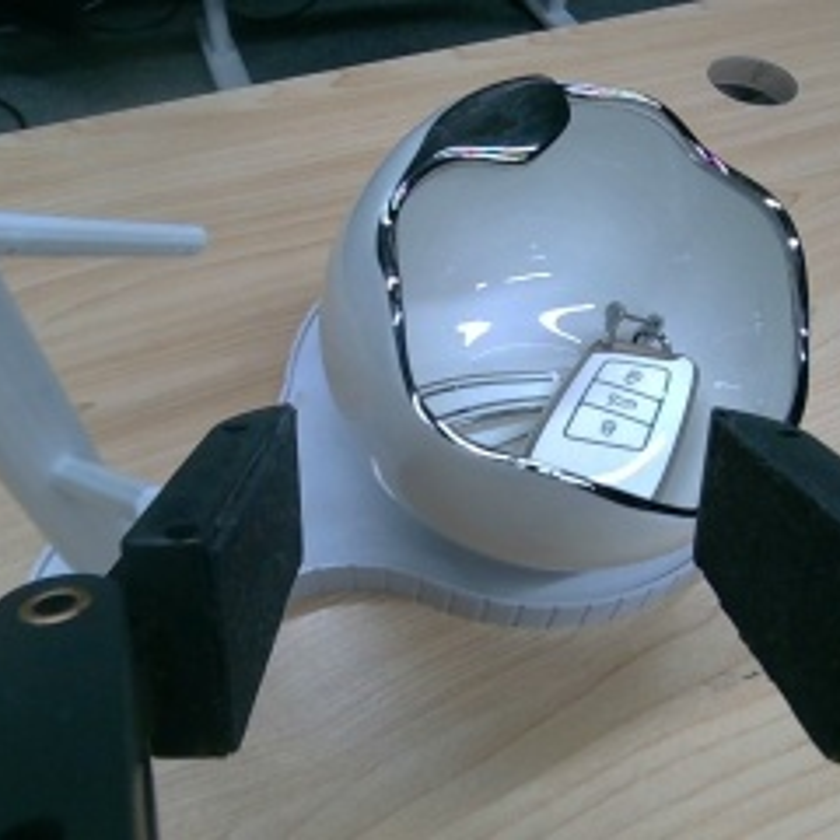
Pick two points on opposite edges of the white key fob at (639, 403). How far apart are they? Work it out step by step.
Real span ≈ 3.6 cm
Endpoints: (569, 379), (685, 419)
Span in the image = sqrt((685 - 569)^2 + (419 - 379)^2) = 123 px
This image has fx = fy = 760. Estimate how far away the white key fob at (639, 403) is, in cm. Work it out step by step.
Depth = focal length * real span / span in the image = 760 * 3.6 / 123 = 22.2 cm
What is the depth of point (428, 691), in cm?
22.0
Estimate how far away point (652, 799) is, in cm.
20.6
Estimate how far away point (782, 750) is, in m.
0.215
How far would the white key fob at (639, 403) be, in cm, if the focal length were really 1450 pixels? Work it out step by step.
Depth = focal length * real span / span in the image = 1450 * 3.6 / 123 = 42.4 cm
